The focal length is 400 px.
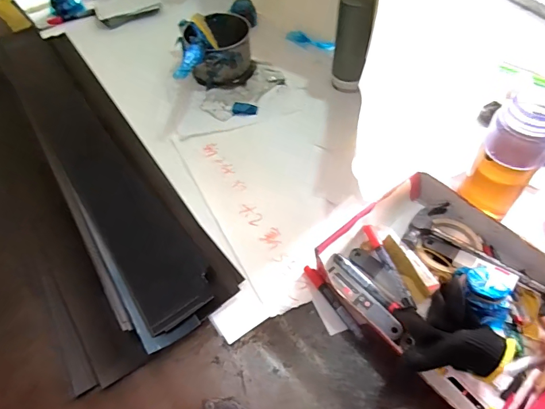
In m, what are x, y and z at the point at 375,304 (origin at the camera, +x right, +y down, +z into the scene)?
(0.137, 0.134, 0.539)

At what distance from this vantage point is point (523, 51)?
0.808m

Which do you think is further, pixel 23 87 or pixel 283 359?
pixel 23 87

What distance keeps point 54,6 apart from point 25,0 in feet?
0.483

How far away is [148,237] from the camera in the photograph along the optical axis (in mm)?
616

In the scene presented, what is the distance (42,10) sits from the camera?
1073 mm

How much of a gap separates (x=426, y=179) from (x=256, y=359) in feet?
1.210

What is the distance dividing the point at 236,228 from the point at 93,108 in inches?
16.02

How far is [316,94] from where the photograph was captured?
0.829 metres

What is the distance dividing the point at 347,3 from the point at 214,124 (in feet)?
1.057

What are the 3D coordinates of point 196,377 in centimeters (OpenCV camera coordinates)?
(-9.7, 22.0, 51.8)

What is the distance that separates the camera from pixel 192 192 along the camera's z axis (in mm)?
683

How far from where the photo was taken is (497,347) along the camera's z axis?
0.456 metres

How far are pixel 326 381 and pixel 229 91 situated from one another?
0.593 m

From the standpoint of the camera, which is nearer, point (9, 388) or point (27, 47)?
point (9, 388)

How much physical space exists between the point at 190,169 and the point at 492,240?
49.6cm

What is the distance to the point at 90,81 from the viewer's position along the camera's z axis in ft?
2.860

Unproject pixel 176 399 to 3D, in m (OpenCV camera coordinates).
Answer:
(-0.120, 0.242, 0.504)

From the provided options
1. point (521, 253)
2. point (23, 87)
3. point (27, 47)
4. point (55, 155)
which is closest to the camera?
point (521, 253)

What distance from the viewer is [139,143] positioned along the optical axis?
74.6cm

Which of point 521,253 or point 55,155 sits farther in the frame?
point 55,155

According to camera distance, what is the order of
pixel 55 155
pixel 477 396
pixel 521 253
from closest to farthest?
pixel 477 396
pixel 521 253
pixel 55 155

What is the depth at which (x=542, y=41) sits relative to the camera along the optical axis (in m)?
0.816
